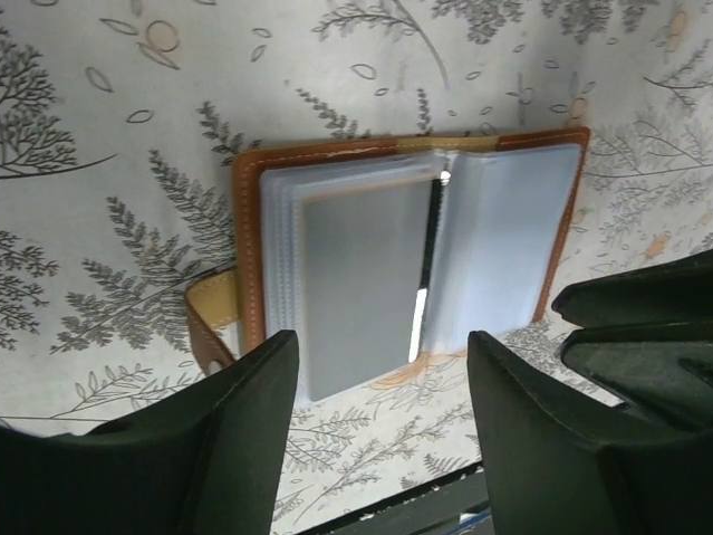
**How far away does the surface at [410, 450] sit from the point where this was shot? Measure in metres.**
0.272 m

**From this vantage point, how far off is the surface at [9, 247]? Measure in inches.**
5.3 in

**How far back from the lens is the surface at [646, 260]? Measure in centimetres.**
28.7 cm

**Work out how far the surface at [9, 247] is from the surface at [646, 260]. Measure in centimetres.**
31.5 cm

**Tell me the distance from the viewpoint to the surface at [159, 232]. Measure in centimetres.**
15.1 cm

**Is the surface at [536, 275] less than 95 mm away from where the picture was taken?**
No

